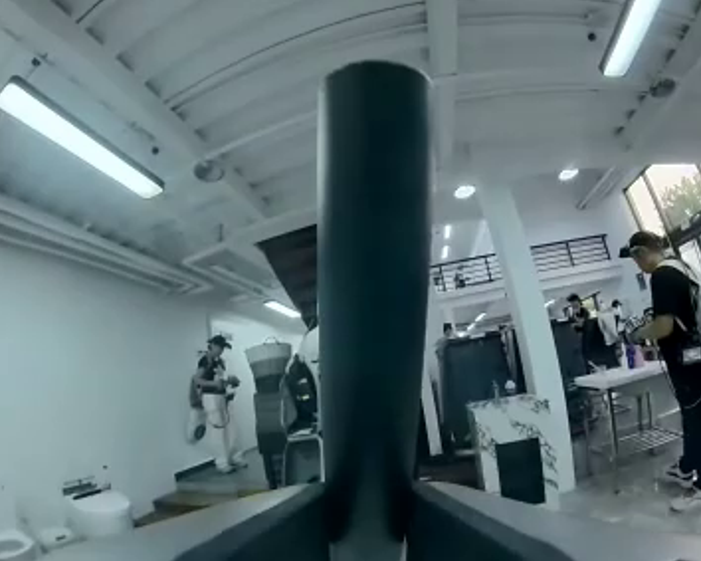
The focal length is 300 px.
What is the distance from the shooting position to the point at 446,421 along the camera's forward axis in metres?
2.757

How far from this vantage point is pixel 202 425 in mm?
3966

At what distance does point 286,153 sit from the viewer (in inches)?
119.41

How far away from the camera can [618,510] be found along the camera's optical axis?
1.332 metres

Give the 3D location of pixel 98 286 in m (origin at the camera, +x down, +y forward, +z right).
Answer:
(-0.037, 3.110, -3.063)

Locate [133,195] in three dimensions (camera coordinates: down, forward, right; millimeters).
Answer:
(-989, 2917, -2337)

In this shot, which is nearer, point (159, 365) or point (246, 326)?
point (159, 365)

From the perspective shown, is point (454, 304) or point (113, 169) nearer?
point (113, 169)

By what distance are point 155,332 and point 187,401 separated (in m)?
1.131

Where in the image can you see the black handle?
(375, 274)

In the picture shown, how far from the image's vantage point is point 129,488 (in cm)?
255.6

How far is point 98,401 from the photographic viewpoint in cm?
265.3

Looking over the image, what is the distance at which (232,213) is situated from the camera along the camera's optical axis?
12.318 feet

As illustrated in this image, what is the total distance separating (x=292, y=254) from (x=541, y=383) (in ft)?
11.742

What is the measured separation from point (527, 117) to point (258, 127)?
8.960 feet

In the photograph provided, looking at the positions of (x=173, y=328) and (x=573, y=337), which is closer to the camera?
(x=573, y=337)

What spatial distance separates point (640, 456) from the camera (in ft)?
6.416

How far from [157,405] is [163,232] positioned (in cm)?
228.5
